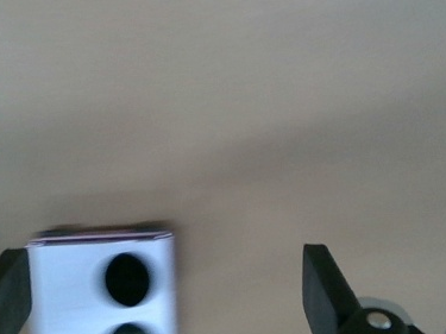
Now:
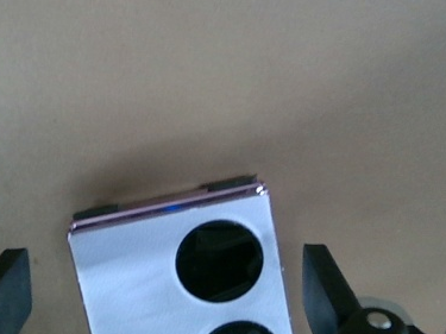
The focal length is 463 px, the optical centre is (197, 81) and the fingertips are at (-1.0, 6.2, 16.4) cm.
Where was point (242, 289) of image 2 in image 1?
[140, 301]
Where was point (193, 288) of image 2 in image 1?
[108, 295]
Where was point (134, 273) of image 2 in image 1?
[72, 280]
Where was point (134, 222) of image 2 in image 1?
[78, 245]
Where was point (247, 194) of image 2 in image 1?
[154, 238]
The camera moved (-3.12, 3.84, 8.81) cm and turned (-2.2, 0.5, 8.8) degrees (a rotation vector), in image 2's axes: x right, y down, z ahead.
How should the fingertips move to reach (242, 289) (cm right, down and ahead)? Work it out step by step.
Same point in image 1: (140, 301)
Lens distortion: small
Without the rotation = (140, 301) rotated by (2.2, -0.5, -8.8) degrees = (169, 286)
Disparity in x = 169 - 242 = -73 px
Pixels from centre = 169 - 197 = -28 px
Depth = (focal length * move right - pixels from centre * move ahead) / disparity = (463 * (-3.12) - (-28) * 8.81) / (-73) = (-1444.56 - (-246.68)) / (-73) = -1197.88 / (-73) = 16.4 cm
Right of the camera = (x - centre x) * depth / focal length = (242 - 197) * 16.4 / 463 = 1.6 cm
Down from the camera = (y - centre y) * depth / focal length = (289 - 81) * 16.4 / 463 = 7.4 cm
Offset = (right, down, depth) - fingertips = (1.6, 7.4, 16.4) - (-1.0, 6.2, 16.4) = (2.6, 1.2, 0.0) cm
Between the fingers? maybe
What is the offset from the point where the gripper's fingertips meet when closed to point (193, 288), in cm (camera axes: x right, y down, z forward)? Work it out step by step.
Same point in image 1: (108, 295)
Lens distortion: small
Without the rotation = (108, 295) rotated by (2.2, -0.5, -8.8) degrees = (137, 285)
Disparity in x = 137 - 193 = -56 px
Pixels from centre = 137 - 197 = -60 px
Depth = (focal length * move right - pixels from centre * move ahead) / disparity = (463 * (-3.12) - (-60) * 8.81) / (-56) = (-1444.56 - (-528.6)) / (-56) = -915.96 / (-56) = 16.4 cm
Right of the camera = (x - centre x) * depth / focal length = (193 - 197) * 16.4 / 463 = -0.1 cm
Down from the camera = (y - centre y) * depth / focal length = (288 - 81) * 16.4 / 463 = 7.3 cm
Offset = (right, down, depth) - fingertips = (-0.1, 7.3, 16.4) - (-1.0, 6.2, 16.4) = (0.9, 1.1, 0.0) cm
Between the fingers? maybe
